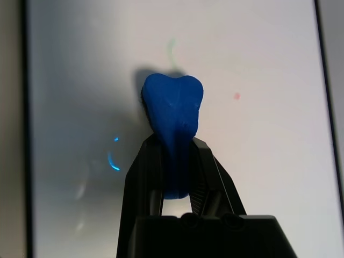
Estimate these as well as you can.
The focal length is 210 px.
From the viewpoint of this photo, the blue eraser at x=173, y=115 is 124 mm away.
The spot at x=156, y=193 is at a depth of 86 mm.
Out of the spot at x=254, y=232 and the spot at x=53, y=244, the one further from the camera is the spot at x=53, y=244.
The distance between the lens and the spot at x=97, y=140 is 147 mm.
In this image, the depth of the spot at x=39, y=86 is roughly 139 mm.
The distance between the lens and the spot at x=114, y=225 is 149 mm.
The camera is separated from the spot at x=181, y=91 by 130 mm.
